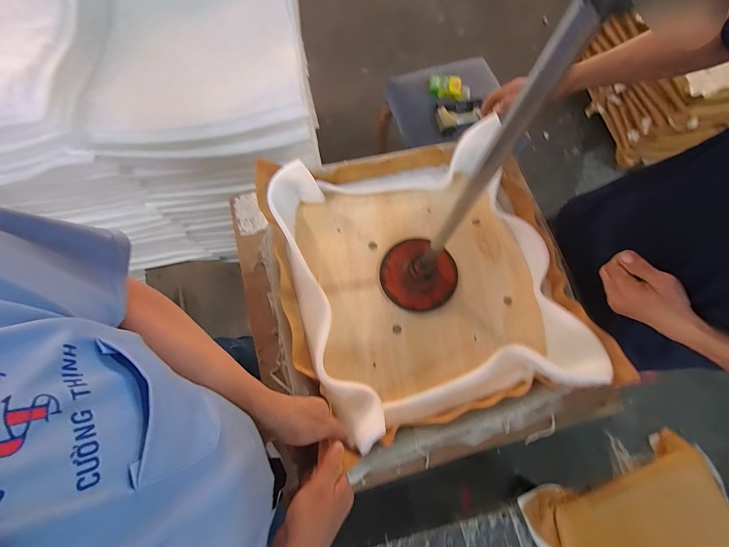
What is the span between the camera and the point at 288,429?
0.395 meters

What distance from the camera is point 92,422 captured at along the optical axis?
18.1 centimetres

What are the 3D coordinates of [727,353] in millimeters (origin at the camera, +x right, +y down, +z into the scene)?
(495, 109, 444)

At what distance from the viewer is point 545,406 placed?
0.586m

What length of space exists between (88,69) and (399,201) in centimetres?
87.1

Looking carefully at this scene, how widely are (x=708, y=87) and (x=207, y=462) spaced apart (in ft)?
7.486

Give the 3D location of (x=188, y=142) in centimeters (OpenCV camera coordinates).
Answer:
(-45.3, -33.7, 81.7)

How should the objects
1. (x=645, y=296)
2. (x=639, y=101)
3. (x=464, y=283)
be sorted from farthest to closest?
1. (x=639, y=101)
2. (x=464, y=283)
3. (x=645, y=296)

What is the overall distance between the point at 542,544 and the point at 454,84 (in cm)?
140.7

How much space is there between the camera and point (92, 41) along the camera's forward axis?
0.829 metres

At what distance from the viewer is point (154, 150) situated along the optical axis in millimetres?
824

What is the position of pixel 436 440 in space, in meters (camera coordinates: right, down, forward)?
(0.124, 0.284, 0.552)

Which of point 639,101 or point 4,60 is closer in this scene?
point 4,60

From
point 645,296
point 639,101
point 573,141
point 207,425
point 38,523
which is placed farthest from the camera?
point 573,141

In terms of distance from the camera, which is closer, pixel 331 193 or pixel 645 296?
pixel 645 296

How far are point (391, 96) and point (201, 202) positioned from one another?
82.8 cm

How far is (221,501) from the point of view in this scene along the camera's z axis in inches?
10.42

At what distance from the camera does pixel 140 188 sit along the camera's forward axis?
3.171 ft

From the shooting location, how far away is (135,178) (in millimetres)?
921

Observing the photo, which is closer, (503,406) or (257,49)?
(503,406)

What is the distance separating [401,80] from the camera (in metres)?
1.263

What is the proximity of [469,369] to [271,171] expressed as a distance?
50.8 cm

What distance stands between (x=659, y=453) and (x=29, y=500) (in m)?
1.224
